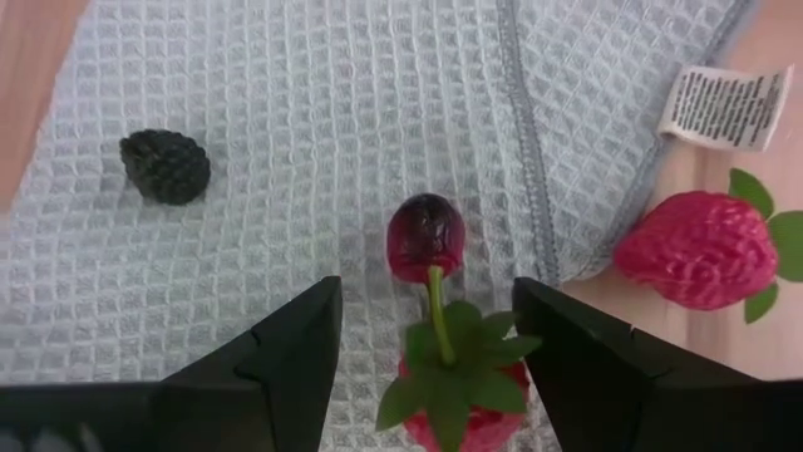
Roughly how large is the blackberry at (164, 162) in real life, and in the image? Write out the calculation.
Actual size ≈ 2.2 cm
Opposite edges: (164, 129), (164, 202)
Size in the image = 202 - 129 = 73 px
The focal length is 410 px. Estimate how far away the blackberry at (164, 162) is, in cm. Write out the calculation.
Depth = focal length × actual size / size in the image = 410 × 2.2 / 73 = 12.4 cm
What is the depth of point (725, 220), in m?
0.096
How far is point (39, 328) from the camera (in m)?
0.115
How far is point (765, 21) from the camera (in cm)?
13.3
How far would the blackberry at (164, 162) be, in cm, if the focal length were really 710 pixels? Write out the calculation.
Depth = focal length × actual size / size in the image = 710 × 2.2 / 73 = 21.4 cm
